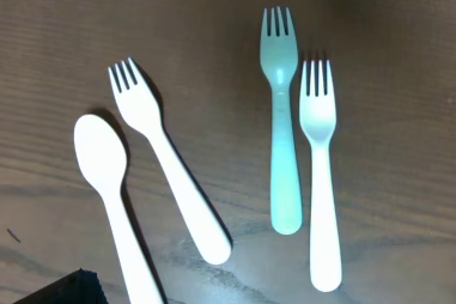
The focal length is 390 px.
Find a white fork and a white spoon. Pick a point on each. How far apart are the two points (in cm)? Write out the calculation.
White fork: at (317, 90), depth ≈ 27.4 cm
White spoon: at (102, 158), depth ≈ 27.1 cm
Difference across the image ≈ 15.8 cm
Depth difference = 27.4 - 27.1 = 0.3 cm
Distance = sqrt(difference across the image^2 + depth difference^2) = sqrt(15.8^2 + 0.3^2) = 15.8 cm
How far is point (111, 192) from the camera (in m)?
0.273
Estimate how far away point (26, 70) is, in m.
0.275
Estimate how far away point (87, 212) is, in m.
0.278
